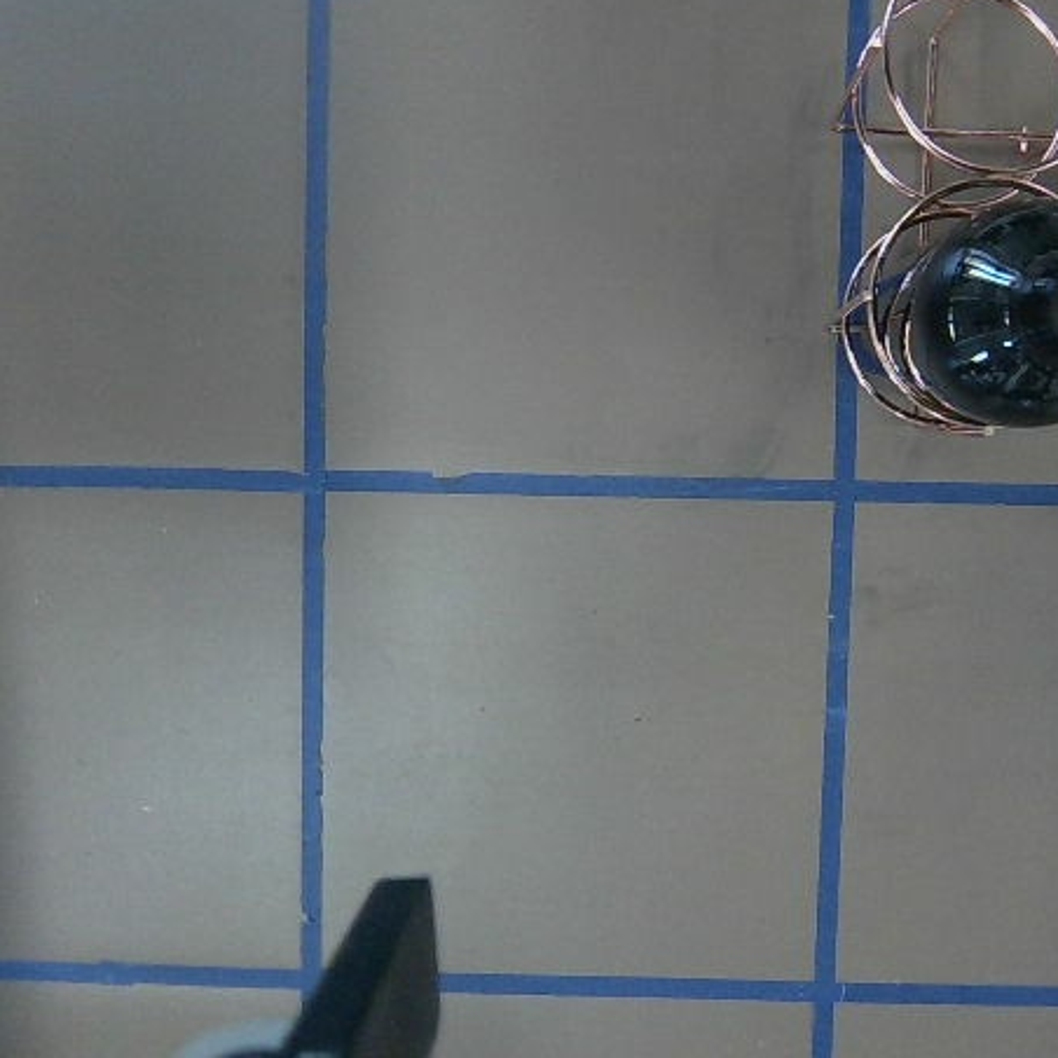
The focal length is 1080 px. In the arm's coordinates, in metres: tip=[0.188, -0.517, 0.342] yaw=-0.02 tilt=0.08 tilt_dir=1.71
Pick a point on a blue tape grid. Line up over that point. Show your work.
Blue tape grid: at (841, 490)
Going straight down, the gripper lands at: (715, 612)
Error right in the picture ≈ 0.059 m
Error up in the picture ≈ 0.056 m
Picture right, in the arm's axes = (cos(yaw), sin(yaw)) = (cos(-0.02), sin(-0.02)) = (1.000, -0.020)
Picture up, in the arm's axes = (-sin(yaw), cos(yaw)) = (0.020, 1.000)
Move = error right × picture right + error up × picture up = 0.059 × (1.000, -0.020) + 0.056 × (0.020, 1.000) = (0.060, 0.055) m
Target = tip + move = (0.188, -0.517) + (0.060, 0.055) = (0.248, -0.462) m
Length of the move = √(0.060² + 0.055²) = 0.081 m
Lined up before the move (within 0.02 m)? 0.081 ≥ 0.02, so no
